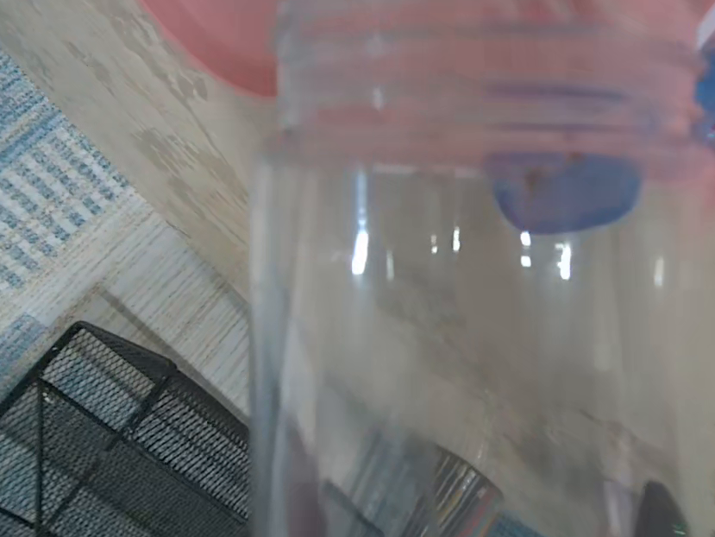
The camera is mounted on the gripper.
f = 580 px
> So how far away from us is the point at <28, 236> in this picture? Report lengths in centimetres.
48.5 centimetres, roughly.
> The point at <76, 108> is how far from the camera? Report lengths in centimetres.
Its depth is about 39.8 centimetres.
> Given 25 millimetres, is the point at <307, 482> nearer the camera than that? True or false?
false
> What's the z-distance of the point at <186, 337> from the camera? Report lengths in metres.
It's about 0.589 metres away.
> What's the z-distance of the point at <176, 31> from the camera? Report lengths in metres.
The depth is 0.202 metres.
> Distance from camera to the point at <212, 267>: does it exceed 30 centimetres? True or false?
true
